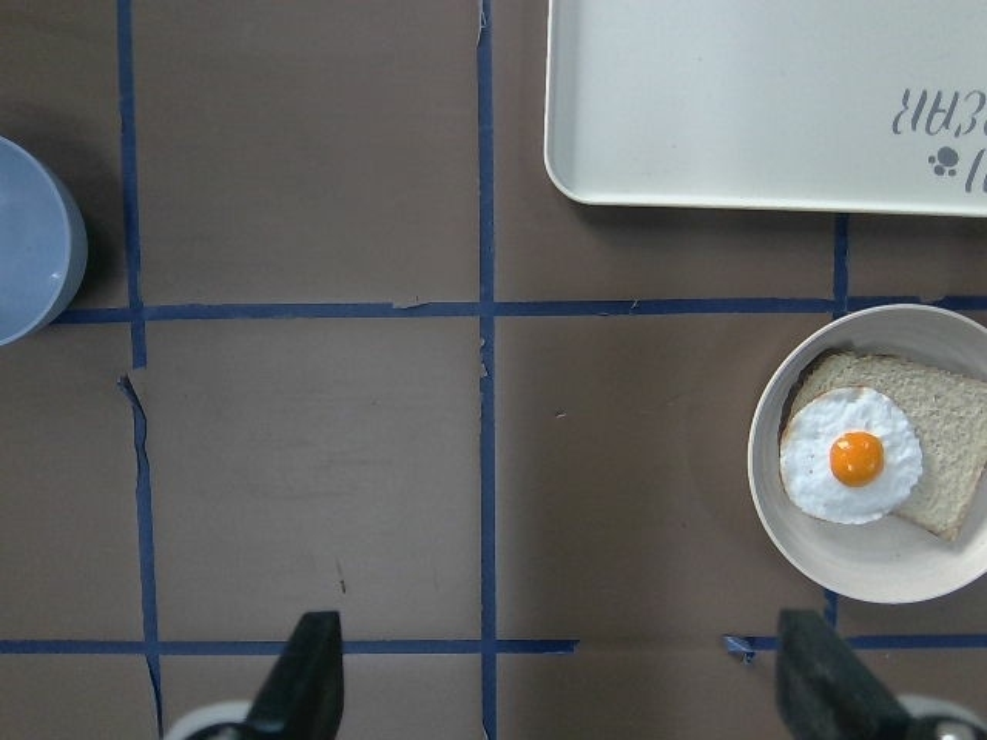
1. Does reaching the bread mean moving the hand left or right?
Right.
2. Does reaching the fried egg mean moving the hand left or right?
Right.
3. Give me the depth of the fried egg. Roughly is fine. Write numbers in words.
Forty-six centimetres.
